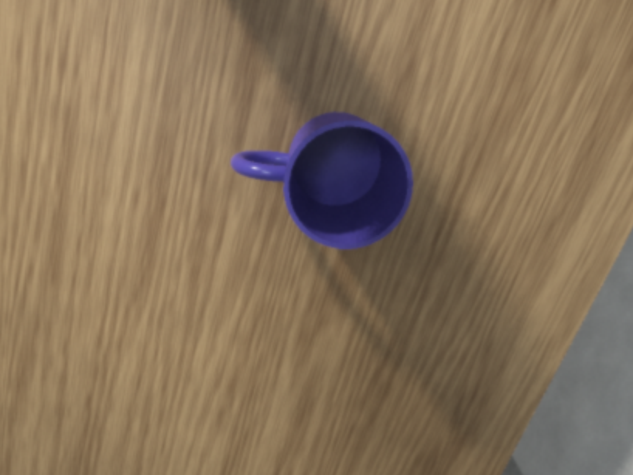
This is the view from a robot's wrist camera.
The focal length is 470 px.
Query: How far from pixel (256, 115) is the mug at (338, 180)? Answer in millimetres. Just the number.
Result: 80
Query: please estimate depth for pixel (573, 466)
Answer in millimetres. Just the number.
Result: 700
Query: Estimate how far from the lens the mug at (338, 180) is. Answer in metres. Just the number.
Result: 0.374
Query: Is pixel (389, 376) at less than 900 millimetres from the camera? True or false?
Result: true
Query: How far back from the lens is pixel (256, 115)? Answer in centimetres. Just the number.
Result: 36.1
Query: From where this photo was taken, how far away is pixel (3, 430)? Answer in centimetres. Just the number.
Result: 43.9
